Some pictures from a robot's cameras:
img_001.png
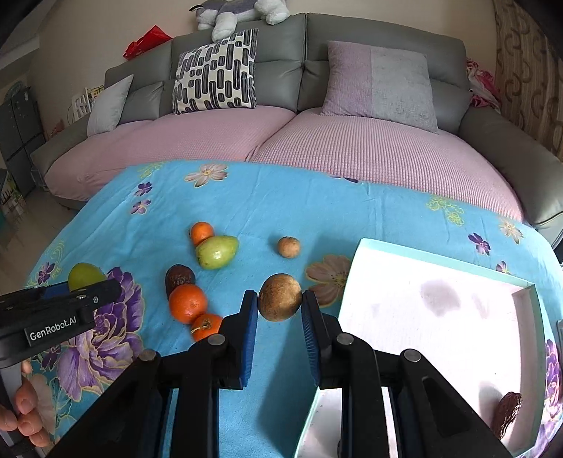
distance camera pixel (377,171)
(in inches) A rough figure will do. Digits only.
16
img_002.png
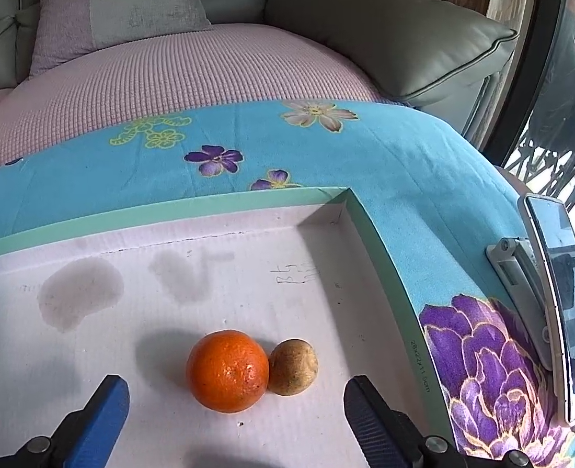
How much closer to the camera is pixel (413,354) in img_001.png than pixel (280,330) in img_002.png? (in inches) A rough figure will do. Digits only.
4
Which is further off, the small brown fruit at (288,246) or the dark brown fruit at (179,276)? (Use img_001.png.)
small brown fruit
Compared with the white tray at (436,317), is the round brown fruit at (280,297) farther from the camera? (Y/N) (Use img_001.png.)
N.
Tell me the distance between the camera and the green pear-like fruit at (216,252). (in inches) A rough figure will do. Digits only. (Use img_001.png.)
9
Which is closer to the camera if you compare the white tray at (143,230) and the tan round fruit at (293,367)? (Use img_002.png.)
tan round fruit
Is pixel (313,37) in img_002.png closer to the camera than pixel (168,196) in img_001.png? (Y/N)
N.
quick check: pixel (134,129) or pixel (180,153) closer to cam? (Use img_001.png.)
pixel (180,153)
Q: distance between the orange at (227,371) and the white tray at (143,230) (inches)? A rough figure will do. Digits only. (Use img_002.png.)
4
